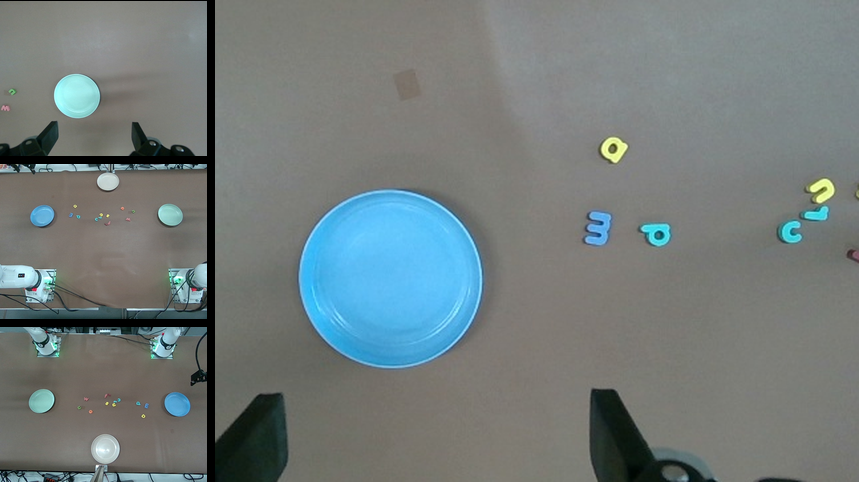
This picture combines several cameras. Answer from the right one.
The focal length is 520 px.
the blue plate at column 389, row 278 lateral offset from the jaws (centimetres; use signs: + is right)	-8.3
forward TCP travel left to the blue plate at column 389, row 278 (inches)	16.0
